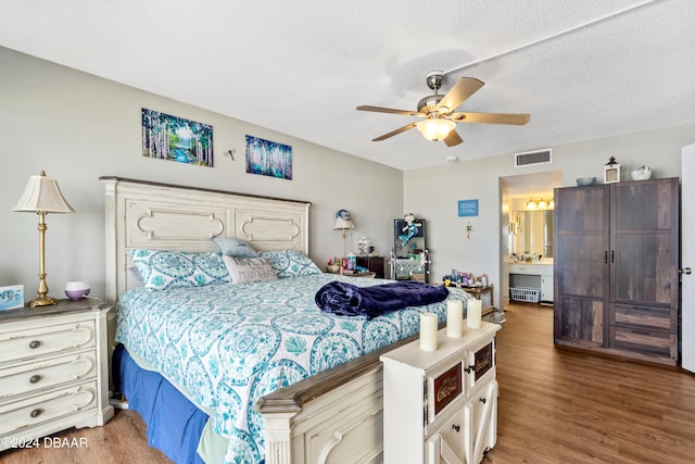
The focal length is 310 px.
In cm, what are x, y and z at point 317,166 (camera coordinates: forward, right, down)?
(422, -40, -88)

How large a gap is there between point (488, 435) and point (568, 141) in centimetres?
374

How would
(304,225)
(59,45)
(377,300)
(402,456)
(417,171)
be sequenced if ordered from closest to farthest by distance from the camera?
(402,456) → (377,300) → (59,45) → (304,225) → (417,171)

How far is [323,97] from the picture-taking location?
274 centimetres

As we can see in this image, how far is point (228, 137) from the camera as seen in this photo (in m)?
3.31

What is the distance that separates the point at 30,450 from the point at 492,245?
5.09 metres

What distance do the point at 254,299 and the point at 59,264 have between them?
1.61 meters

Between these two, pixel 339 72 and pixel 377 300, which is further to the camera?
pixel 339 72

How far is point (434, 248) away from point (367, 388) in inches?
168

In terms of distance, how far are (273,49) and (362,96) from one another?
2.94 feet

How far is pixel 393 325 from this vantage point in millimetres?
1636

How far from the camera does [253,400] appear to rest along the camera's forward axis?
1.08 m

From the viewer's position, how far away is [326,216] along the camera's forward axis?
432 centimetres

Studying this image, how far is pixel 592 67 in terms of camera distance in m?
2.25

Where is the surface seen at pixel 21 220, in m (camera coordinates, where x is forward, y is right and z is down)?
(2.19, -2.28, -0.08)

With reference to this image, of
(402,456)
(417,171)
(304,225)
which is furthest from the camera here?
(417,171)

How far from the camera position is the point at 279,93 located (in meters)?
2.70

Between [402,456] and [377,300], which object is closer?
[402,456]

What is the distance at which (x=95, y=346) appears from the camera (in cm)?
206

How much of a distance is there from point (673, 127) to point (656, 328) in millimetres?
2163

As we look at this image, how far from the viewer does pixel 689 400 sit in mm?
2400

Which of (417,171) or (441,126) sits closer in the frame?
(441,126)

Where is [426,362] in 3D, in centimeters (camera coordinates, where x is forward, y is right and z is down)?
(131, 33, 55)
